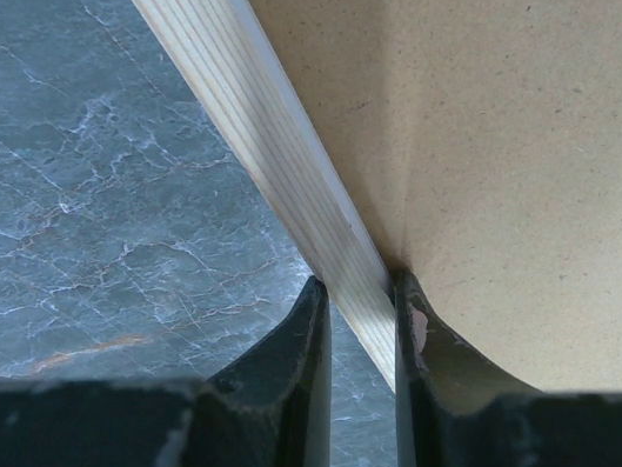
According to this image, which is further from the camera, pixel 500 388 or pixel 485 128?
pixel 485 128

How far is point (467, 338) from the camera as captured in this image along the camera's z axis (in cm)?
17.8

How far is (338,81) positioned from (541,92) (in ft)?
0.152

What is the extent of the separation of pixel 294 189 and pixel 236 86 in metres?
0.029

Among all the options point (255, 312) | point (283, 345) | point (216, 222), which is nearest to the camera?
point (283, 345)

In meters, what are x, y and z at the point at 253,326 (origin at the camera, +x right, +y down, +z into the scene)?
(-0.020, 0.033, 0.185)

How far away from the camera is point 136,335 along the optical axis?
19.2 centimetres

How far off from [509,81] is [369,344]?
0.099 m

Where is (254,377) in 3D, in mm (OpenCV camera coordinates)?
(-8, 22, 79)

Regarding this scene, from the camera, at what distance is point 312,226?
0.135 metres

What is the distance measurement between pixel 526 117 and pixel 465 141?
1.5cm

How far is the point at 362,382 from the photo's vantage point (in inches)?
8.19

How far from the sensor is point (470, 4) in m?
0.098

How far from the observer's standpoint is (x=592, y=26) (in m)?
0.098

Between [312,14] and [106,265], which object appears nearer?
[312,14]

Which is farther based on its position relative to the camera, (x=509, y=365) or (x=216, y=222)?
(x=509, y=365)

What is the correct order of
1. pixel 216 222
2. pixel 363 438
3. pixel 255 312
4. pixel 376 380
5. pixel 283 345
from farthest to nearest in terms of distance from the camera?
pixel 363 438 → pixel 376 380 → pixel 255 312 → pixel 216 222 → pixel 283 345

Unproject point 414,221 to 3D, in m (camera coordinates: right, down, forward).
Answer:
(0.029, -0.003, 0.142)

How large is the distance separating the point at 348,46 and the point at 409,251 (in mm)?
66

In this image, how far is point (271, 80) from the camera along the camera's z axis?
0.359 ft

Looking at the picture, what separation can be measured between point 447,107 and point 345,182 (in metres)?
0.033

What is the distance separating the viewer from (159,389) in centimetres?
3.6

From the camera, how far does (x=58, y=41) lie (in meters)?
0.114
